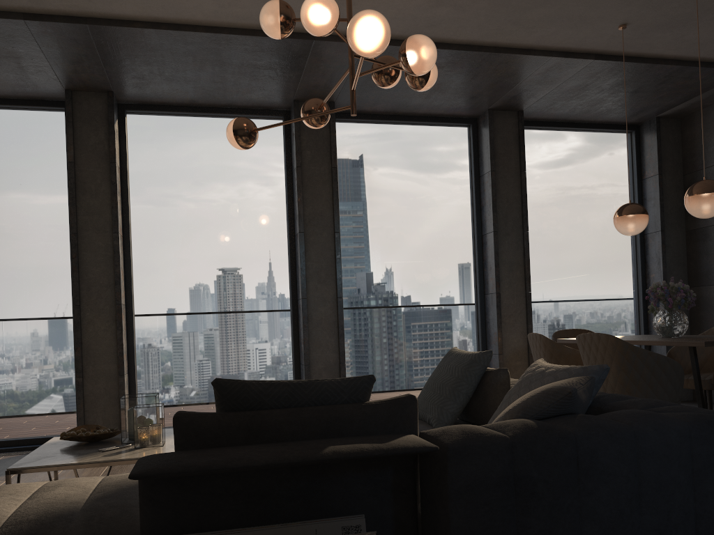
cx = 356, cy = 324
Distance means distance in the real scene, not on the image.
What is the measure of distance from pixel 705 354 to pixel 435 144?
3.15m

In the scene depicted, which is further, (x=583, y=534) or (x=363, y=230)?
(x=363, y=230)

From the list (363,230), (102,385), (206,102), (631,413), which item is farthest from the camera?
(363,230)

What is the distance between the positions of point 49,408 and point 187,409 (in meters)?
1.15

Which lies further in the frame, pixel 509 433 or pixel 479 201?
pixel 479 201

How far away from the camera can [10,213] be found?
17.4ft

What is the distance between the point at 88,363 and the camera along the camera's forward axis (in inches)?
203

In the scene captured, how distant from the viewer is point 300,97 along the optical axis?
217 inches

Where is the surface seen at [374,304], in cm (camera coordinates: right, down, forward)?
(17, -19, 603)

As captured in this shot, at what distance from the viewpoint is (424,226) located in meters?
6.16

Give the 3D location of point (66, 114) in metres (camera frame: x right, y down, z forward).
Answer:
(-2.42, -1.74, 5.13)

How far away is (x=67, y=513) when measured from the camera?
196 cm

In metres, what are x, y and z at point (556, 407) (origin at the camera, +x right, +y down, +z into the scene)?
(0.67, 0.28, 2.06)

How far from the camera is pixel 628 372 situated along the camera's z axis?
3.48 m

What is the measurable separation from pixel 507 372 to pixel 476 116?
3.94 m

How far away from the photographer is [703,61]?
522 cm

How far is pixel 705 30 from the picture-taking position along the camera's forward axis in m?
4.65

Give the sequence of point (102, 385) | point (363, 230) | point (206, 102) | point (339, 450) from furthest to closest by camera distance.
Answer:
point (363, 230) > point (206, 102) > point (102, 385) > point (339, 450)

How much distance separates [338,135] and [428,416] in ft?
11.8

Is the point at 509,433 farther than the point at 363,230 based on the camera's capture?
No

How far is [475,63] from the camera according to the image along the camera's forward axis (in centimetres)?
494

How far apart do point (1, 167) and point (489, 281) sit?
454 centimetres

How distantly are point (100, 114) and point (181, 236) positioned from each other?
3.95 feet
